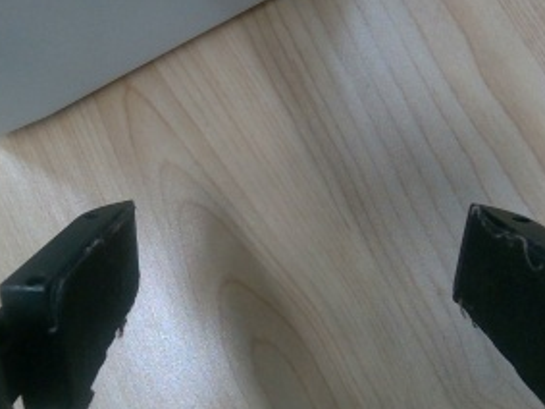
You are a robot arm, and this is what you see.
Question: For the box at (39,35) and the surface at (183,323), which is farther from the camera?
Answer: The more distant is the surface at (183,323).

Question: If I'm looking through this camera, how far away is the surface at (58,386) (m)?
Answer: Depth: 0.065m.

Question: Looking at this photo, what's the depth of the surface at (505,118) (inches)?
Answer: Its depth is about 5.8in.

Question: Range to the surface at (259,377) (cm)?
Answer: Depth: 13.5cm.

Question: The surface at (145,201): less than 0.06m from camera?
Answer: no

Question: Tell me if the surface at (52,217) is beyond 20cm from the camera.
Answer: no

